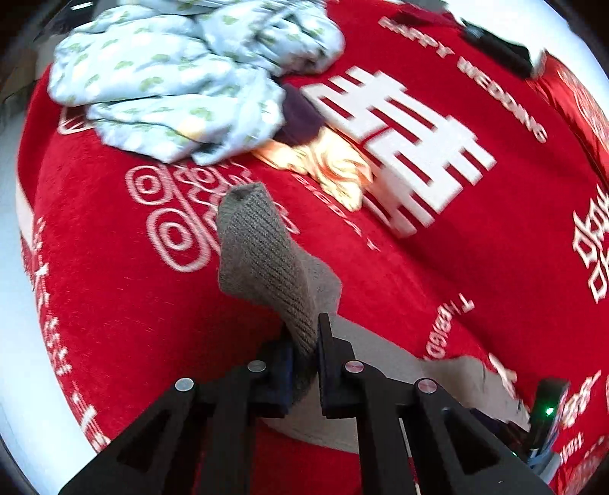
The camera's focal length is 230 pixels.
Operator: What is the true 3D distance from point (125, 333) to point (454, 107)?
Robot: Roughly 59.0 cm
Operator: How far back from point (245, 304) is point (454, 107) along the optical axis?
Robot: Roughly 13.8 cm
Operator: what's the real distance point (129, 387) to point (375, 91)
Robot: Roughly 57.1 cm
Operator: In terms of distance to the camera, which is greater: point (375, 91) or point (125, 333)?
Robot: Point (375, 91)
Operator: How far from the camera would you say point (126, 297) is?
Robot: Roughly 13.8 cm
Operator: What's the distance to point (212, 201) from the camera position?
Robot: Roughly 23.6 cm
